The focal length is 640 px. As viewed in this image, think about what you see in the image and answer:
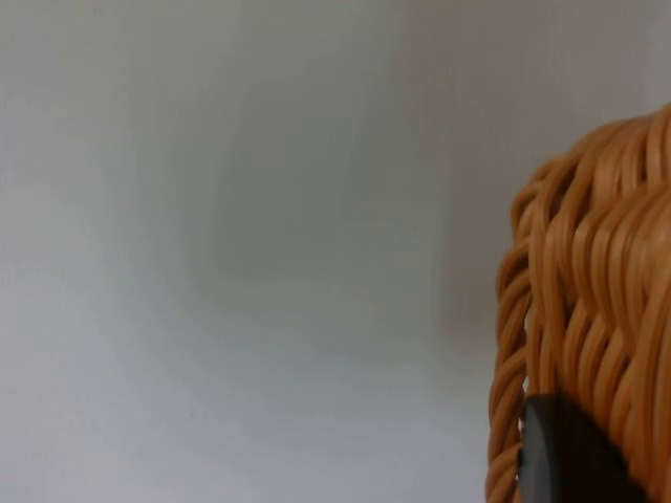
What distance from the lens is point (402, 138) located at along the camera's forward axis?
0.233 metres

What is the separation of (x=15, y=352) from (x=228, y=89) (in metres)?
0.101

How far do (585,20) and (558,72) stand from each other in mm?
24

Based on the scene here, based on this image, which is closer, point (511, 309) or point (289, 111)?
point (511, 309)

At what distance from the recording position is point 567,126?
0.877 feet

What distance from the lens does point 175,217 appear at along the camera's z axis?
203 mm

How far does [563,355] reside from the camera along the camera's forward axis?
124mm

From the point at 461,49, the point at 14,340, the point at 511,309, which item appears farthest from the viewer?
the point at 461,49

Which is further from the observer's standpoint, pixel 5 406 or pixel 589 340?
pixel 5 406

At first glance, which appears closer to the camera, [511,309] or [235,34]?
[511,309]

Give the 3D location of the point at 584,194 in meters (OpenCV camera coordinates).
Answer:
(0.046, -0.013, 0.122)

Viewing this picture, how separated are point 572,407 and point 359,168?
123 millimetres

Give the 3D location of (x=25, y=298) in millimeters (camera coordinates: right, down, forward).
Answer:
(-91, 10, 189)

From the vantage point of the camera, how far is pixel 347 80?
0.218m

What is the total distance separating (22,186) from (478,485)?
8.83 inches

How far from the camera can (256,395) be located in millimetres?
231

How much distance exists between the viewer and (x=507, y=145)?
0.838ft

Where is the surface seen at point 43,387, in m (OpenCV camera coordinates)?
(-0.090, 0.038, 0.197)

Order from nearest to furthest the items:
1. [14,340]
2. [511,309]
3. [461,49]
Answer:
[511,309]
[14,340]
[461,49]

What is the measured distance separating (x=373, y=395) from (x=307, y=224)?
7.7 cm

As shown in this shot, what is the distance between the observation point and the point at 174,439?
0.220 m

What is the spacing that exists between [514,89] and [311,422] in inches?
5.91

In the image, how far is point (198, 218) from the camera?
20.6 centimetres
